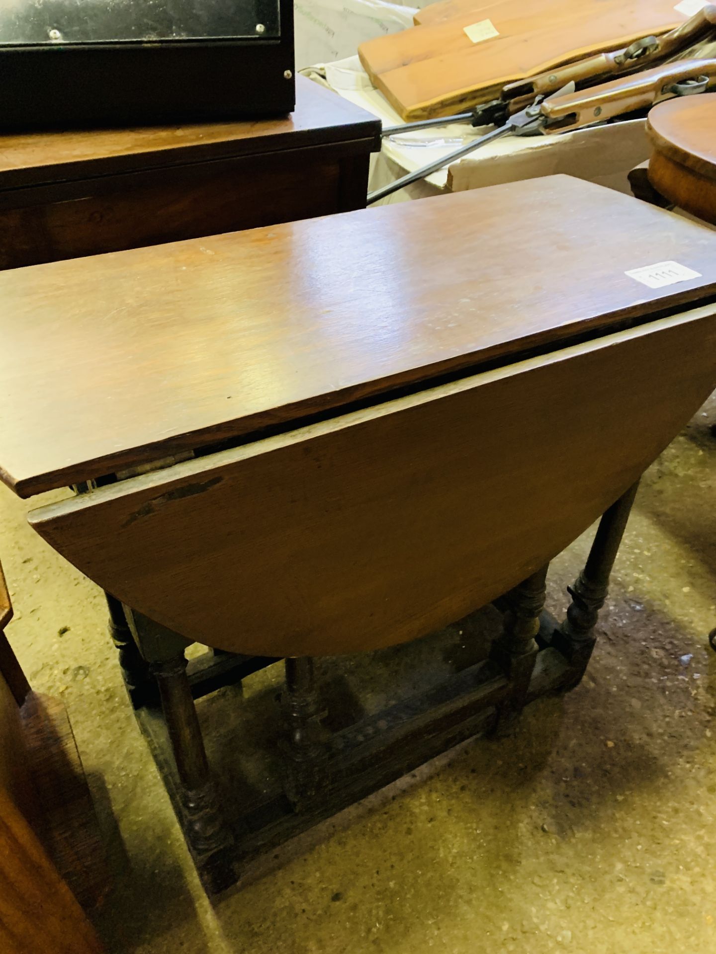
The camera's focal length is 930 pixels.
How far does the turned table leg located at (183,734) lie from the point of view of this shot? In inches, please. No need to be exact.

47 in

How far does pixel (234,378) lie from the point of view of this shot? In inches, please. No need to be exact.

38 in

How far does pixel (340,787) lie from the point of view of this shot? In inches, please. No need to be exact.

55 in

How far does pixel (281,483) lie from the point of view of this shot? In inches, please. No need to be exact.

39 in

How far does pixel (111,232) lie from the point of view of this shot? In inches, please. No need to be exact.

56 in

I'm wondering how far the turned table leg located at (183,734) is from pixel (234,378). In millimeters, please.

494 mm

